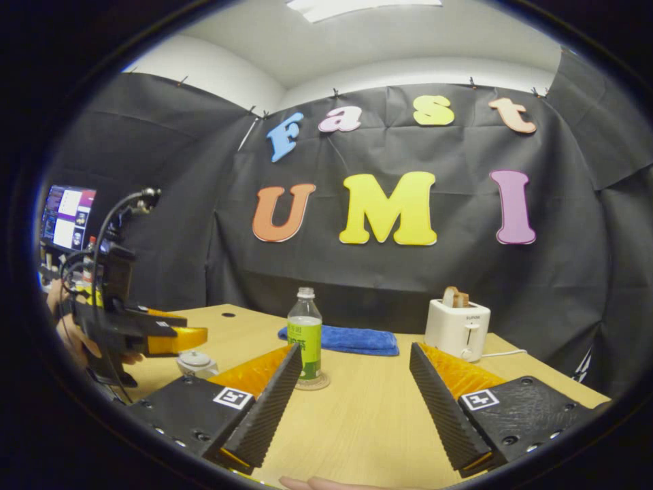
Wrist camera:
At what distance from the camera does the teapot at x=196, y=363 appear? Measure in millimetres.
Roughly 247 mm from the viewpoint.

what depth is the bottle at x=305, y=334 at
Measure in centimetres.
It's 31.9 cm away.

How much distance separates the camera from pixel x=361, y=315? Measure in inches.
I'd say 27.2 in.

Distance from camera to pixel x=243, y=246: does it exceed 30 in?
Yes.

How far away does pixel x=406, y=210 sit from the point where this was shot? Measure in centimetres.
The depth is 68.9 cm.

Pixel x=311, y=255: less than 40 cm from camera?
No.

